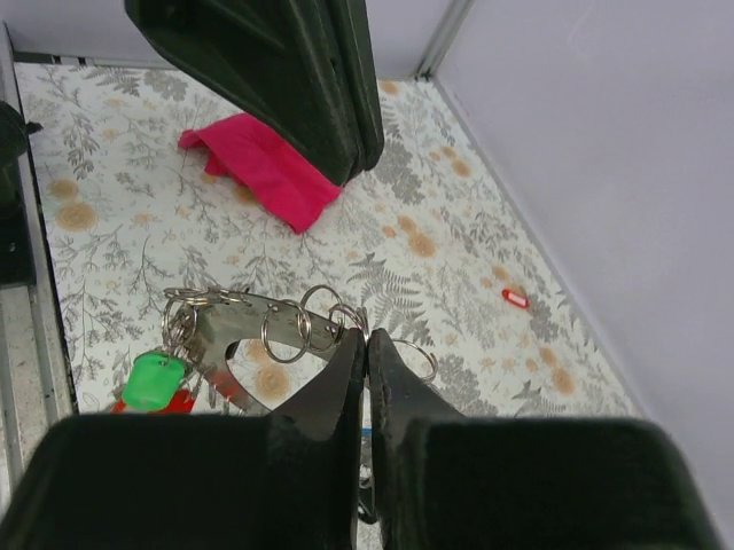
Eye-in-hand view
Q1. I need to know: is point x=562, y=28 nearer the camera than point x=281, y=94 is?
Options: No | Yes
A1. No

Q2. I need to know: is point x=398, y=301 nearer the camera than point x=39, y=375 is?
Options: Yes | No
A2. No

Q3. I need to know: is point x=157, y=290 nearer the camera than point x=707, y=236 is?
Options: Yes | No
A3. Yes

